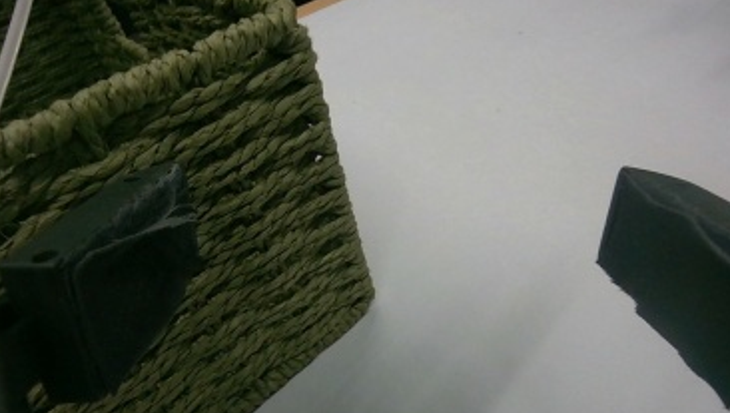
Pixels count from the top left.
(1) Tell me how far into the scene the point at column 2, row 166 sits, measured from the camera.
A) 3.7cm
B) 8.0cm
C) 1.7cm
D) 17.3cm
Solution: B
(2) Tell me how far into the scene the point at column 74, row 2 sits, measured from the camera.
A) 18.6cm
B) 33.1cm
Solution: B
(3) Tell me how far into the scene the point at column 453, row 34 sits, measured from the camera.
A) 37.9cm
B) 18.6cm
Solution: A
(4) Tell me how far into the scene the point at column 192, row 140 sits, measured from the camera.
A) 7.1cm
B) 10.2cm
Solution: B
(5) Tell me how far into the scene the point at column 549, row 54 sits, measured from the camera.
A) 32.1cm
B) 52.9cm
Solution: A
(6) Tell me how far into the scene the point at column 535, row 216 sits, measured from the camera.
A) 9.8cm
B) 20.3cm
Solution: B
